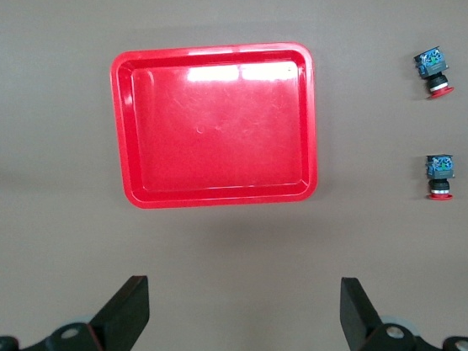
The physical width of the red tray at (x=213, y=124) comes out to 33.7 centimetres.
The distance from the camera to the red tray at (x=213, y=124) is 58.5 centimetres.
